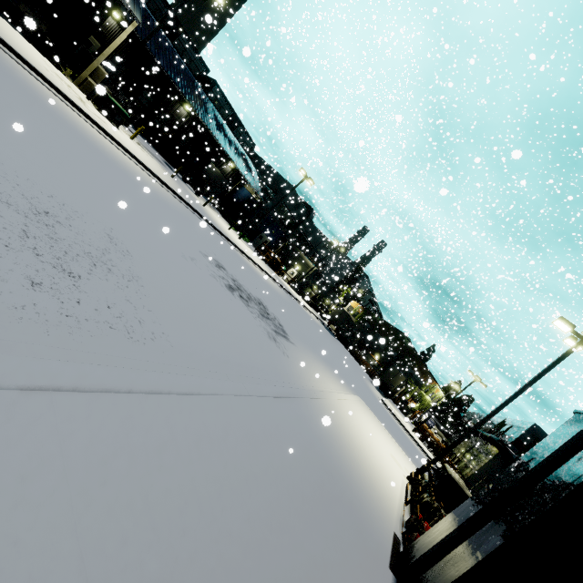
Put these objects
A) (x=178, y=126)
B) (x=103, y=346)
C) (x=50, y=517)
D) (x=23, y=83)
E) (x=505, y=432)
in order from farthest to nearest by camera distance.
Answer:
(x=505, y=432) > (x=178, y=126) > (x=23, y=83) > (x=103, y=346) > (x=50, y=517)

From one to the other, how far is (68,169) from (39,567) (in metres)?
8.76

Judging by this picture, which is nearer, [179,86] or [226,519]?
[226,519]

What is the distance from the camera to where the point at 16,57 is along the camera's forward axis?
37.3ft

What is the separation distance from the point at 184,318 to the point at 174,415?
339cm

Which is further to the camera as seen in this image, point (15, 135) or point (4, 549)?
point (15, 135)

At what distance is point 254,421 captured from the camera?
5.42 metres

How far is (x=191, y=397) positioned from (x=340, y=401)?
10.1 m

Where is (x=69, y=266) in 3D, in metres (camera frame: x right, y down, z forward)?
(-3.60, -0.41, 4.73)

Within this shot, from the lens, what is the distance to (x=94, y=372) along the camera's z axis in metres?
3.21

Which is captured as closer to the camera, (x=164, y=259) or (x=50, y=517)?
(x=50, y=517)

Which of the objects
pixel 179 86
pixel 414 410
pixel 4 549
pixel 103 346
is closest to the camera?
pixel 4 549

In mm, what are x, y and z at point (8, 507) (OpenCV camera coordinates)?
(-1856, 1420, 1913)

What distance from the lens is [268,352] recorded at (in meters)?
10.4

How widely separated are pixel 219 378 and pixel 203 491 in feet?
9.06

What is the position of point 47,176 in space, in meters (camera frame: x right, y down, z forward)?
(-5.37, -2.54, 6.43)

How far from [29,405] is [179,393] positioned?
1903 mm

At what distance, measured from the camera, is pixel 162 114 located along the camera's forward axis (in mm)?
32969

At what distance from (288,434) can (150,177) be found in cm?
1648

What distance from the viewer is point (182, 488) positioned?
3.09m

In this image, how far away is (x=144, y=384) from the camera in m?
3.70

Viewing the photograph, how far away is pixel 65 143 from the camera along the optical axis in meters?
8.96

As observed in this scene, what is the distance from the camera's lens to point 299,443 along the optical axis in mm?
6328
